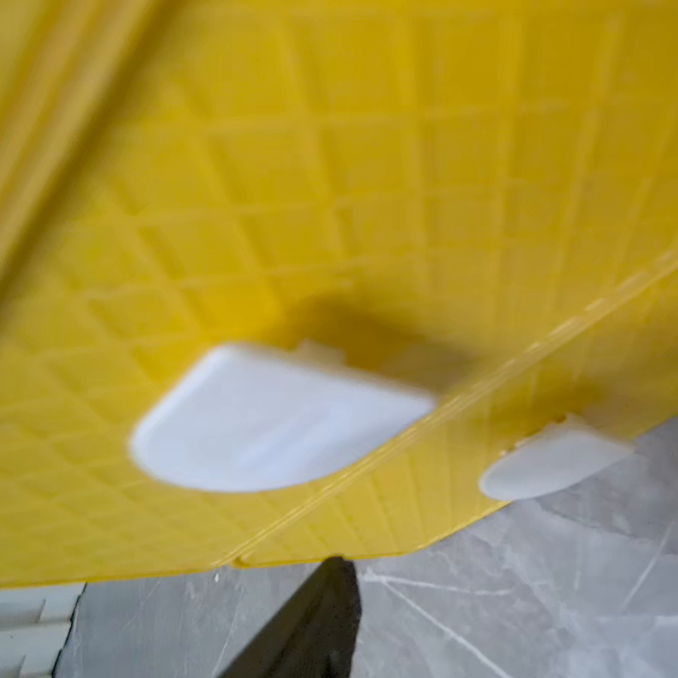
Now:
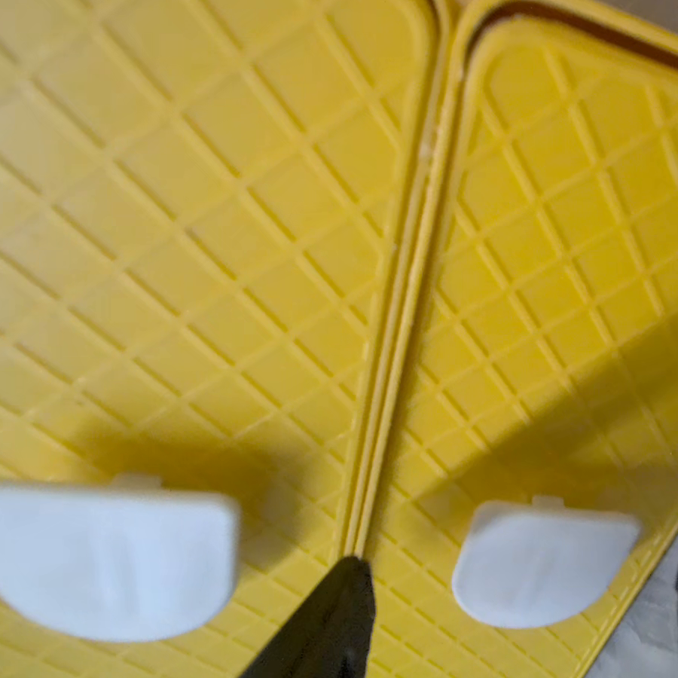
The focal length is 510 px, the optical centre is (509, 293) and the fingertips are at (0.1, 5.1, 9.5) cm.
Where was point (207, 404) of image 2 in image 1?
[444, 309]
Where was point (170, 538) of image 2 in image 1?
[364, 418]
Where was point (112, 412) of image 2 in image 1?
[361, 292]
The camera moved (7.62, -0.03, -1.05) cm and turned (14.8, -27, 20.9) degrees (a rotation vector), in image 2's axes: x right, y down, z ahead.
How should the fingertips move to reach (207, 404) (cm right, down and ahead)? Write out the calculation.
Same point in image 1: (444, 309)
Lens distortion: small
Corrected for the turn = (444, 309) rotated by (-14.8, 27, -20.9) degrees = (728, 427)
Disparity in x = 728 - 207 = 521 px
Pixels from centre = 728 - 509 = 219 px
Depth = (focal length * move right - pixels from centre * move ahead) / disparity = (510 * 7.62 - 219 * (-1.05)) / 521 = (3886.2 - (-229.95)) / 521 = 4116.15 / 521 = 7.9 cm
Right of the camera = (x - centre x) * depth / focal length = (207 - 509) * 7.9 / 510 = -4.7 cm
Down from the camera = (y - centre y) * depth / focal length = (404 - 293) * 7.9 / 510 = 1.7 cm
From the fingertips = (right, down, depth) - fingertips = (-4.7, 1.7, 7.9) - (0.1, 5.1, 9.5) = (-4.8, -3.4, -1.6) cm
If I closed now, would that point be between the fingertips? no
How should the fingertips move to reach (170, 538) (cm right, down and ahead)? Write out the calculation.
Same point in image 1: (364, 418)
Lens distortion: small
Corrected for the turn = (364, 418) rotated by (-14.8, 27, -20.9) degrees = (690, 574)
Disparity in x = 690 - 170 = 520 px
Pixels from centre = 690 - 509 = 181 px
Depth = (focal length * move right - pixels from centre * move ahead) / disparity = (510 * 7.62 - 181 * (-1.05)) / 520 = (3886.2 - (-190.05)) / 520 = 4076.25 / 520 = 7.8 cm
Right of the camera ≈ -5.2 cm
Down from the camera ≈ 3.5 cm
From the fingertips = (right, down, depth) - fingertips = (-5.2, 3.5, 7.8) - (0.1, 5.1, 9.5) = (-5.3, -1.6, -1.7) cm
If I closed now, would that point be between the fingertips? no
